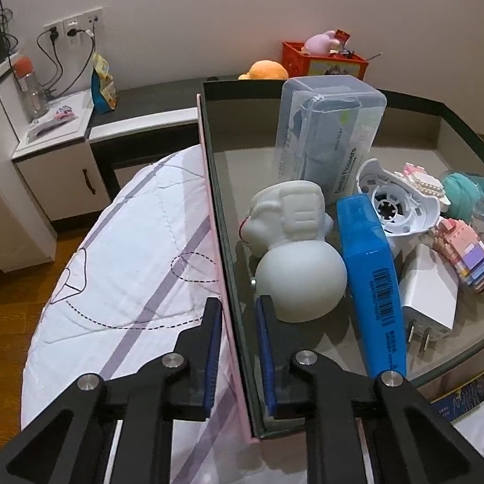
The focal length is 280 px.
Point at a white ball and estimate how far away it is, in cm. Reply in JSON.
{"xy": [304, 278], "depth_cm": 11.9}
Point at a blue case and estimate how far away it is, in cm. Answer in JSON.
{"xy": [364, 244], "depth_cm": 12.7}
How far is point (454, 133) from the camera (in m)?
0.230
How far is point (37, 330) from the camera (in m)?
0.140
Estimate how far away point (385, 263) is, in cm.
12.2
